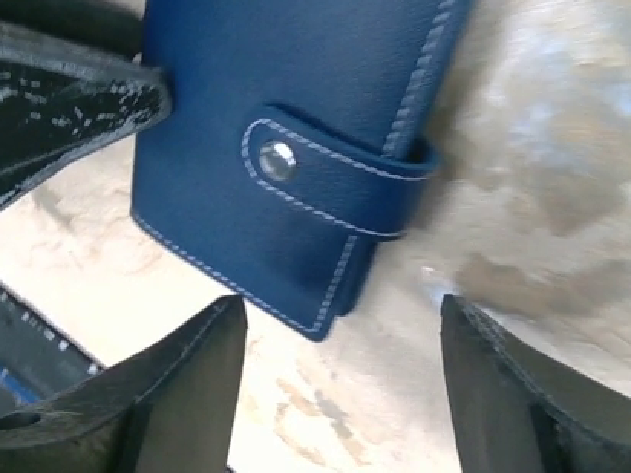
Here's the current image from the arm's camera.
[request] Can you tell me the distance from the gripper's fingers to the card holder @ (305, 20)? Use inches. Just the number.
[reply] 2.7
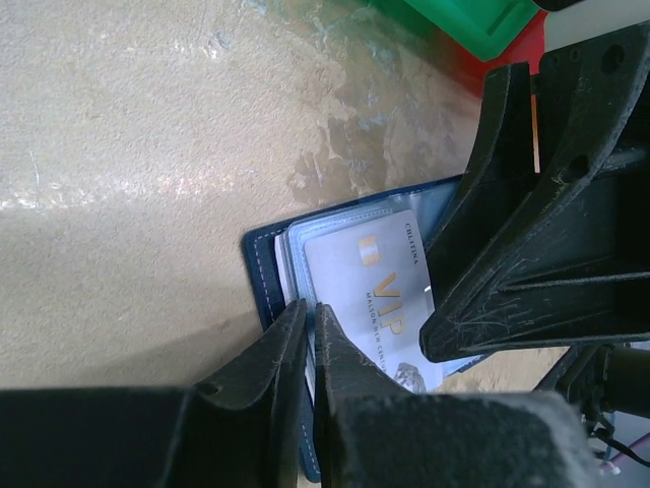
[request] Can you tell me the distance from the gripper's fingers to the card holder @ (428, 198)? Use inches. Just the number.
[reply] 3.0
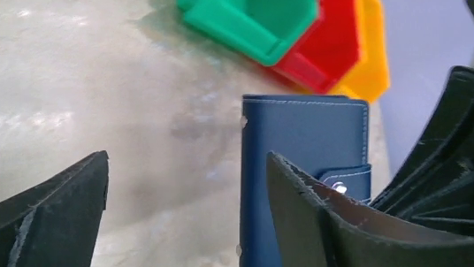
[request] Can you tell me the distance from the gripper's fingers to the card holder @ (319, 132)? Use inches. Just the number.
[reply] 3.4
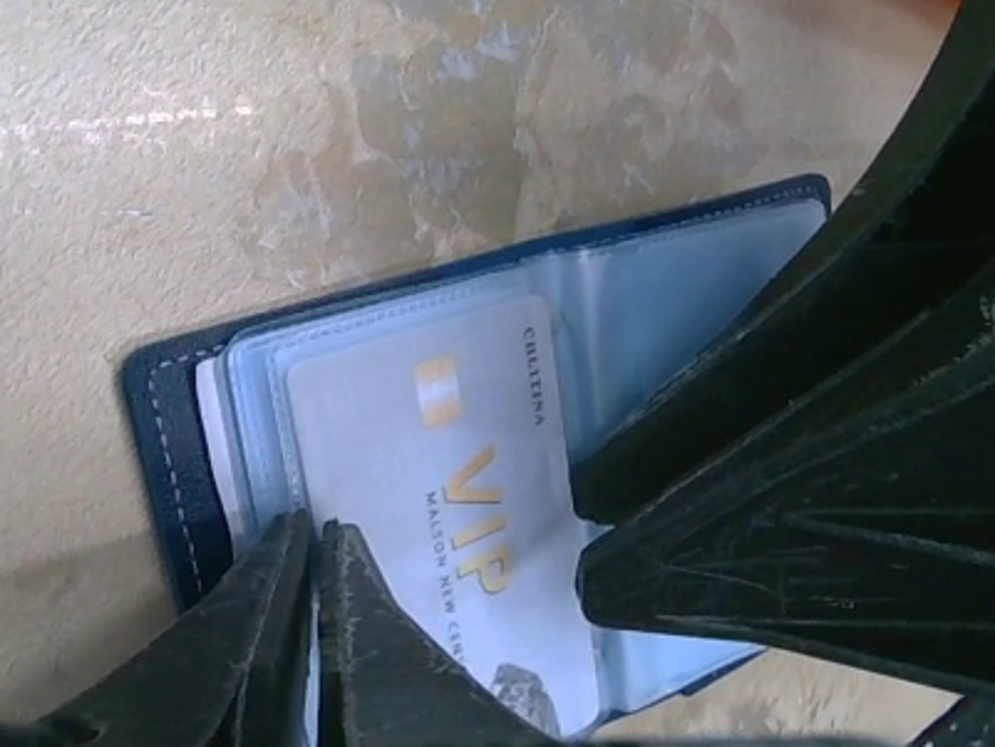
[request] Can you tell me the distance from the gripper's fingers to the pale VIP card @ (430, 428)? Use inches. Just the number.
[reply] 1.2
